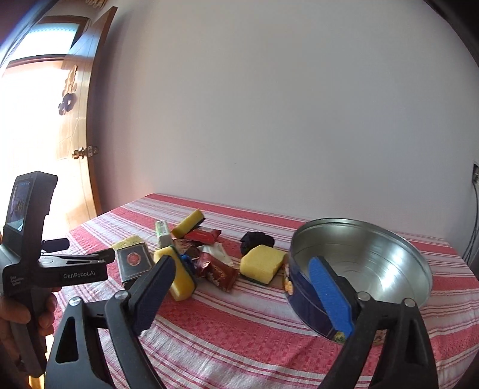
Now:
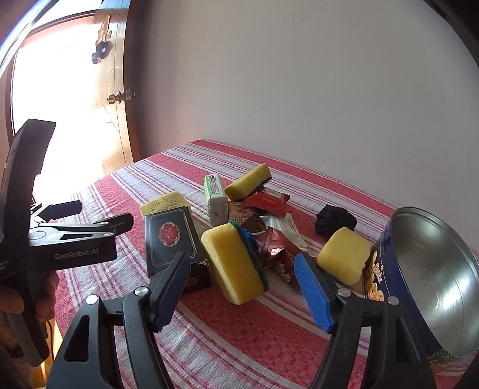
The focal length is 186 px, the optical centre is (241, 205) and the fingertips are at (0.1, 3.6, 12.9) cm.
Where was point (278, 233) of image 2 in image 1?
[207, 254]
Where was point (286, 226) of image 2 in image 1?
[216, 250]
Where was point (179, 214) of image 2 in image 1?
[139, 247]
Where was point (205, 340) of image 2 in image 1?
[163, 327]
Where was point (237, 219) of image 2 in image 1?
[180, 250]
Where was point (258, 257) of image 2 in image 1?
[193, 270]
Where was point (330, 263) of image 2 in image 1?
[247, 269]
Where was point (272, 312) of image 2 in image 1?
[208, 306]
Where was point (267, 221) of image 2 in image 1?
[202, 249]
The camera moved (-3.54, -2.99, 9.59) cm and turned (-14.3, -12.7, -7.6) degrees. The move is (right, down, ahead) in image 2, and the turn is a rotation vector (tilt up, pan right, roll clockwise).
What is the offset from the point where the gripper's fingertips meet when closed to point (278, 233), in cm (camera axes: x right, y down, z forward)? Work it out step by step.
Match in image 1: (207, 254)
Lens distortion: too large to triangulate
Estimated depth: about 20.1 cm
Right of the camera = (x - centre x) * depth / focal length = (278 - 241) * 20.1 / 186 = 4.0 cm
Down from the camera = (y - centre y) * depth / focal length = (233 - 205) * 20.1 / 186 = 3.0 cm
Offset = (right, down, depth) - fingertips = (4.0, 3.0, 20.1) - (0.1, 3.6, 12.9) = (3.9, -0.6, 7.2) cm
Between the fingers? no
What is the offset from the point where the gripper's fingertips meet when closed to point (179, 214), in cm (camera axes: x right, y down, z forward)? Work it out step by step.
Match in image 1: (139, 247)
Lens distortion: too large to triangulate
Estimated depth: about 19.1 cm
Right of the camera: about -6.7 cm
Down from the camera: about 1.0 cm
Offset = (right, down, depth) - fingertips = (-6.7, 1.0, 19.1) - (0.1, 3.6, 12.9) = (-6.8, -2.6, 6.2) cm
Between the fingers? no
